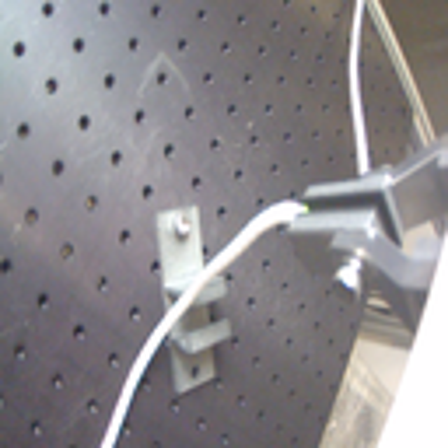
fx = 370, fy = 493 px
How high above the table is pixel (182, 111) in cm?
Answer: 0.0
